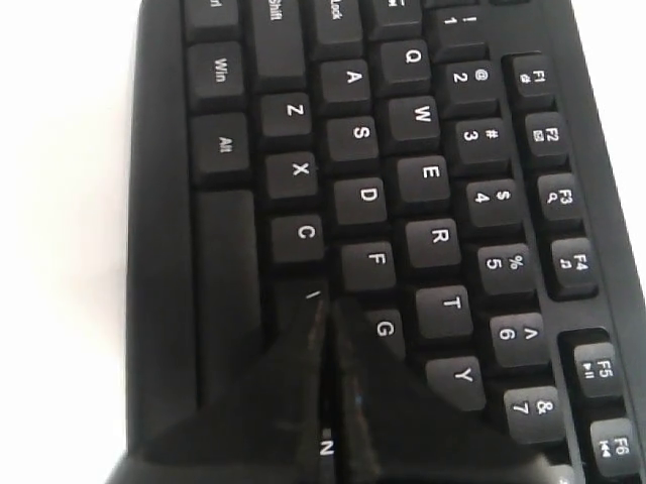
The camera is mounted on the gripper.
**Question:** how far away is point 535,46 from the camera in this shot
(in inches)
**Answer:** It's about 6 in away.

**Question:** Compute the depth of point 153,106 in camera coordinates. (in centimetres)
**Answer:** 15 cm.

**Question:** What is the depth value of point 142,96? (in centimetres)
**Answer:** Its depth is about 15 cm.

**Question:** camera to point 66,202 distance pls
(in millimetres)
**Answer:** Around 155 mm.

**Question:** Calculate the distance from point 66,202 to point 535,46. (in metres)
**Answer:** I'd say 0.15 m.

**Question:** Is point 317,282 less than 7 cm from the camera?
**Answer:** nope

